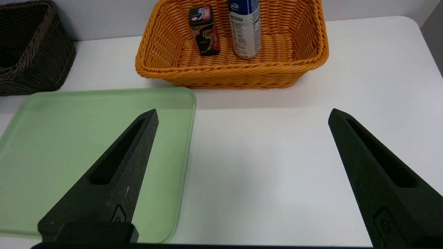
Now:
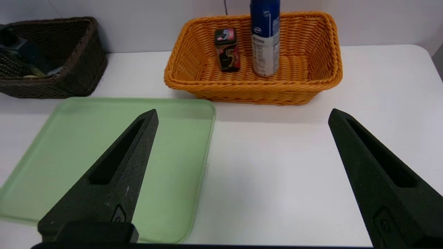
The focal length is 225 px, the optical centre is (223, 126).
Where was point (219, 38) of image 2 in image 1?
[194, 18]
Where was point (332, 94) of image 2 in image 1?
[318, 74]
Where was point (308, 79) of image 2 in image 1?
[292, 58]
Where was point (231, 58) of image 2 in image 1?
[209, 40]
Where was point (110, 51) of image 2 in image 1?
[77, 39]
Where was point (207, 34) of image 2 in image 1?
[182, 14]
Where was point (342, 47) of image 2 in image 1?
[327, 22]
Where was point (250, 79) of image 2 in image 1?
[231, 62]
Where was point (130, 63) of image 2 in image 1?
[101, 51]
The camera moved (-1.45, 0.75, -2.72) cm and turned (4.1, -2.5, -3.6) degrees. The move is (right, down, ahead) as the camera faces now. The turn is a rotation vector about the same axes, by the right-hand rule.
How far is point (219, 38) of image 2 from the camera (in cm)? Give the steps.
In image 1: (194, 18)
Lens distortion: small
With the camera's turn undone = (194, 18) rotated by (-4.1, 2.5, 3.6) degrees = (211, 36)
Parallax in x = 211 - 219 = -8 px, too small to triangulate
Depth ≈ 42.1 cm
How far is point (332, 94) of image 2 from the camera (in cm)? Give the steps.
In image 1: (318, 74)
Lens distortion: small
With the camera's turn undone = (318, 74) rotated by (-4.1, 2.5, 3.6) degrees = (331, 96)
Parallax in y = 96 - 94 = 2 px, too small to triangulate
Depth ≈ 42.3 cm
